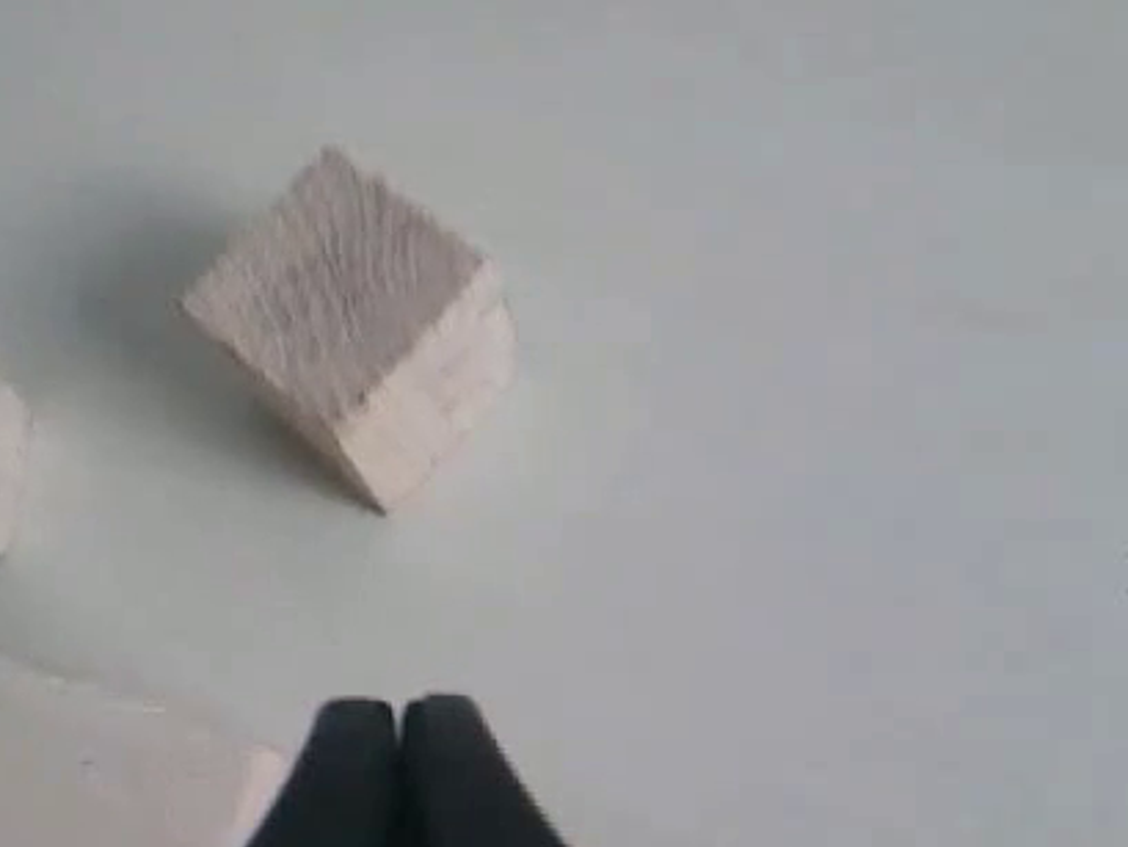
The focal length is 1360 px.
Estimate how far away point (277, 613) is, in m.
0.321
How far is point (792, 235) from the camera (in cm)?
32.5
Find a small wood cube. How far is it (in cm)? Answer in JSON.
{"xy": [359, 310], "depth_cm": 28.8}
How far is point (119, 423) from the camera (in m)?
0.350
